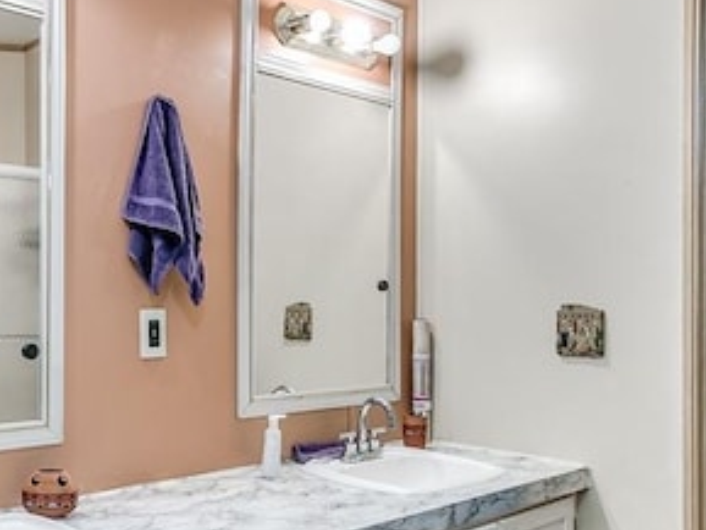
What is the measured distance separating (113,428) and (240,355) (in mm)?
451

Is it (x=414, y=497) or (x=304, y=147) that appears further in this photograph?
(x=304, y=147)

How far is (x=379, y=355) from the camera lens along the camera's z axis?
2689mm

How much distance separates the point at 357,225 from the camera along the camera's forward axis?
8.64 feet

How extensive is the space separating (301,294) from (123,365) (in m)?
0.67

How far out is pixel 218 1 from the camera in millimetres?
2242

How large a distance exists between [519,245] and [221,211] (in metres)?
0.96

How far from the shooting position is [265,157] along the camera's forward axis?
235 centimetres

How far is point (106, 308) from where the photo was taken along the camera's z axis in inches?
75.4

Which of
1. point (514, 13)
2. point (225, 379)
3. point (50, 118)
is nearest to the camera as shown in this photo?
point (50, 118)

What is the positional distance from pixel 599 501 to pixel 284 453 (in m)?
0.91

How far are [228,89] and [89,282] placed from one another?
711 millimetres

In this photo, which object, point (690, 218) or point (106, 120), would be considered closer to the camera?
point (106, 120)

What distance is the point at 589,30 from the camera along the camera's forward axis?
8.35ft

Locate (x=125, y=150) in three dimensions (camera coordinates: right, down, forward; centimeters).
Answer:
(-57, -29, 197)

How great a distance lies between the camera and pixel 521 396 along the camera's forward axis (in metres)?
2.61

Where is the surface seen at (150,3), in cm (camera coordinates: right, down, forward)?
(-53, -68, 206)

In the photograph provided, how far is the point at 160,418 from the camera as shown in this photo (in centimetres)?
202

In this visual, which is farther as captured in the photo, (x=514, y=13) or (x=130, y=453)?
(x=514, y=13)

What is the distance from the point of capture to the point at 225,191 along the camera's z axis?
7.32ft

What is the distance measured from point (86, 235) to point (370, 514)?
36.6 inches

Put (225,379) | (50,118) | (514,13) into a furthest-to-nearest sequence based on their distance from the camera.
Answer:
(514,13) → (225,379) → (50,118)

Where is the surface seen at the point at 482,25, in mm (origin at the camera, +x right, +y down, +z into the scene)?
(386, -757, 2751)
